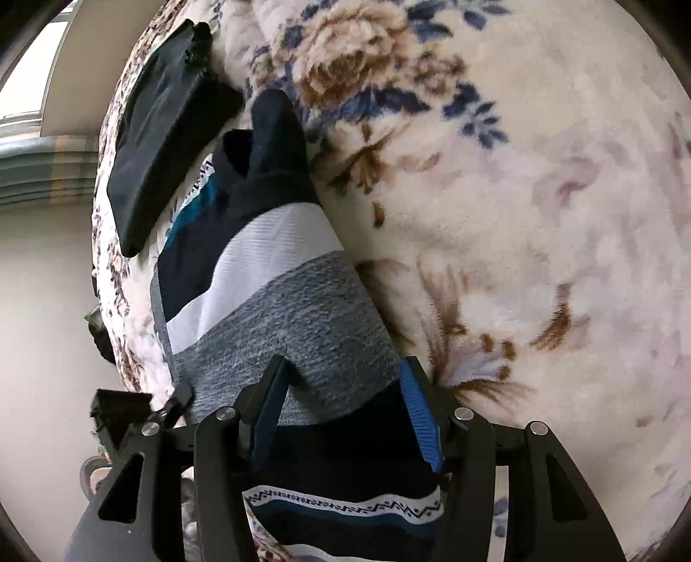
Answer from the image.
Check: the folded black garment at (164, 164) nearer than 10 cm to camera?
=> Nope.
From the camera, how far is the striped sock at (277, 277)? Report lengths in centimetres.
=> 12.5 cm.
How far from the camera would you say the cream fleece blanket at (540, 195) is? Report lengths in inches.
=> 3.9 in.
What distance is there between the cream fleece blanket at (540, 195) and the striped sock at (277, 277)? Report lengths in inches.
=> 5.4 in.
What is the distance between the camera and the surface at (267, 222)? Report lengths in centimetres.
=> 12.8 cm.
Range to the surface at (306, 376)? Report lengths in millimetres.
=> 120 mm.
